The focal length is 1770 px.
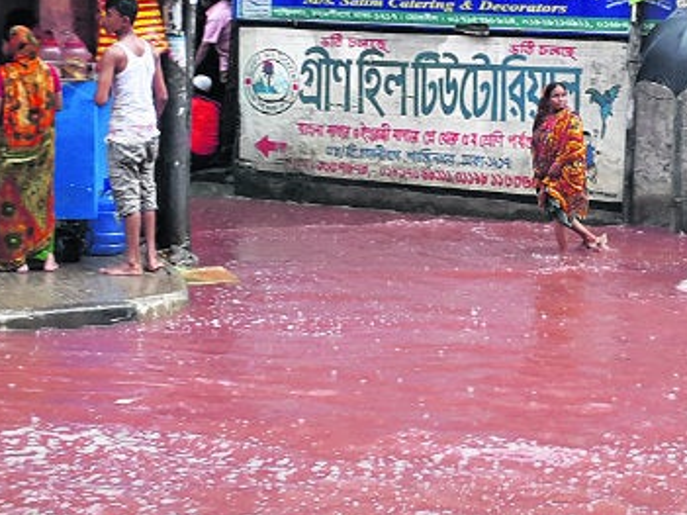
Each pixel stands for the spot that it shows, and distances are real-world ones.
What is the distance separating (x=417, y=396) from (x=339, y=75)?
8591mm

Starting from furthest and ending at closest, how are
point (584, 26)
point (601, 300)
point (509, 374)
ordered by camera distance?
point (584, 26)
point (601, 300)
point (509, 374)

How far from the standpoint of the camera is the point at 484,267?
13583 mm

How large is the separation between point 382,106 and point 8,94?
6.09 metres

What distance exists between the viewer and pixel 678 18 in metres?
12.9

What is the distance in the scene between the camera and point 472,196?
1674cm

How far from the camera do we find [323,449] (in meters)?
8.02

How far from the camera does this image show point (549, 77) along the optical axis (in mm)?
16171

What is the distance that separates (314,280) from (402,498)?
5.64 meters

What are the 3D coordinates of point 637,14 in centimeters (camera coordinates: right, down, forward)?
(262, -216, 1562)

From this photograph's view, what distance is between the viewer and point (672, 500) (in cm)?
724

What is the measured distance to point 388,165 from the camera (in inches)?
676

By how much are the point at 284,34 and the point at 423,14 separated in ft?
5.19

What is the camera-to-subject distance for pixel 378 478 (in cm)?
754

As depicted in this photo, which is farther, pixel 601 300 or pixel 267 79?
pixel 267 79

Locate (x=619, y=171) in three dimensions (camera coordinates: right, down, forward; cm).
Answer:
(250, -78, 1593)

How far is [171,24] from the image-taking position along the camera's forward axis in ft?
41.6

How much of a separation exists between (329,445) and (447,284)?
4.74 meters

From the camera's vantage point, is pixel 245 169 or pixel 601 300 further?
pixel 245 169

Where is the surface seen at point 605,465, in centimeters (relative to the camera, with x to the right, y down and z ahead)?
(116, 92, 778)

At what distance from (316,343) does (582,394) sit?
6.31 feet

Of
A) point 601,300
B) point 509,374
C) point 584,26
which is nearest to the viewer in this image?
point 509,374
